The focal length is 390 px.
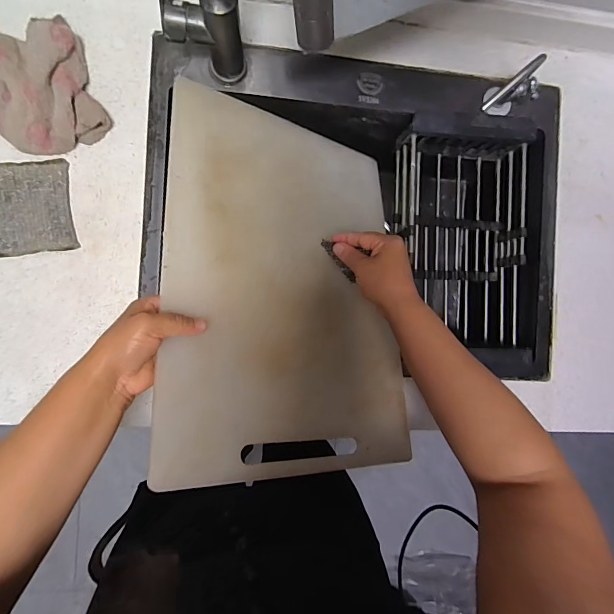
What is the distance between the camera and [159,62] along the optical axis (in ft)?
1.697

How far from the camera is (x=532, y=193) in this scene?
59.8 cm

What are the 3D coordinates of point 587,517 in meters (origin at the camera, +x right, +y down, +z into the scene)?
(0.217, 0.162, 0.303)

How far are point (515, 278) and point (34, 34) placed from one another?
712 millimetres

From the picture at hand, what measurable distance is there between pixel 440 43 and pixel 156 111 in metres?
0.419

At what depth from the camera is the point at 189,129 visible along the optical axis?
0.456m

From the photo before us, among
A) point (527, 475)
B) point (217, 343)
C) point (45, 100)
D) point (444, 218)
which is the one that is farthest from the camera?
point (444, 218)

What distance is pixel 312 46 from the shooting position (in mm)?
242

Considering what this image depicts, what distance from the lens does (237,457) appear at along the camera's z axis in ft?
1.241

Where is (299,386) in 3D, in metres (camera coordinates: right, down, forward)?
(-0.008, 0.089, 0.438)

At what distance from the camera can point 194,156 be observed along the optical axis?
449mm

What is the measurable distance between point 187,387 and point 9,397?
29.7cm

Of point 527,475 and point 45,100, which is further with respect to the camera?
point 45,100

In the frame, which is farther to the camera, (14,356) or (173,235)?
(14,356)

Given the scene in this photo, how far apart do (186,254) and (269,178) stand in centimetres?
16.3

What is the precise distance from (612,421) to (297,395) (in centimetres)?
50.4

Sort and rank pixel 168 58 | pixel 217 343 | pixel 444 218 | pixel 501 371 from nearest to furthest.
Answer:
1. pixel 217 343
2. pixel 168 58
3. pixel 501 371
4. pixel 444 218

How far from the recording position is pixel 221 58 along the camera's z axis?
19.24 inches

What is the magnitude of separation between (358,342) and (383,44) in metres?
0.432

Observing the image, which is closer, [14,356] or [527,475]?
[527,475]

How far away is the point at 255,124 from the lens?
0.512m

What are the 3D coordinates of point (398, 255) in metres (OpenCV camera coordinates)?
(0.101, -0.057, 0.430)

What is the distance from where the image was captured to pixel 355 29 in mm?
373
